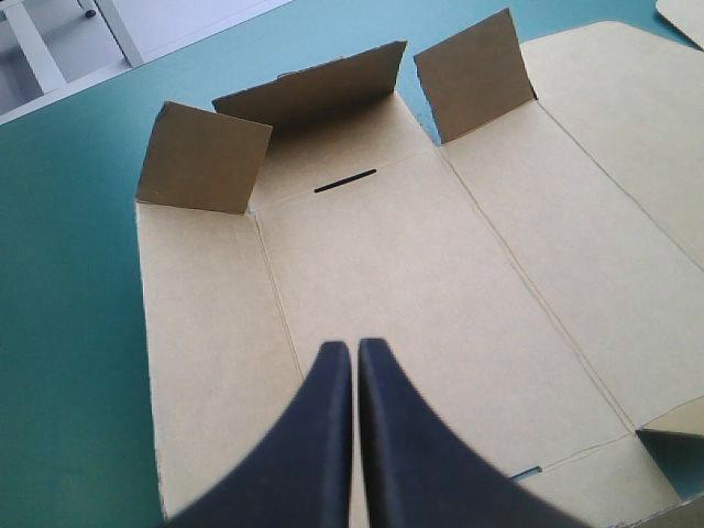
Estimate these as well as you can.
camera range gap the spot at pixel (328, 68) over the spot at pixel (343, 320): 7 centimetres
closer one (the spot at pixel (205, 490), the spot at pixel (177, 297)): the spot at pixel (205, 490)
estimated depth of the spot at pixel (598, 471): 32 centimetres
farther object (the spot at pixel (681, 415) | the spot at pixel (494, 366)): the spot at pixel (494, 366)
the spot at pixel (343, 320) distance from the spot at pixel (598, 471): 19 centimetres
